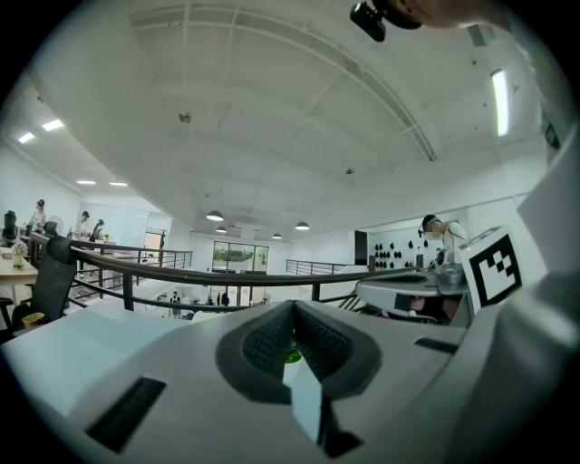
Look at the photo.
Find the depth of the spot at pixel (181, 159). (in feet) I'd estimate 9.6 feet.
What depth would a depth sensor at the camera report for the spot at pixel (394, 157) (feet)? Estimated at 8.6 feet.
What depth would a depth sensor at the camera report for the spot at pixel (319, 195) (feet)? 15.9 feet from the camera.
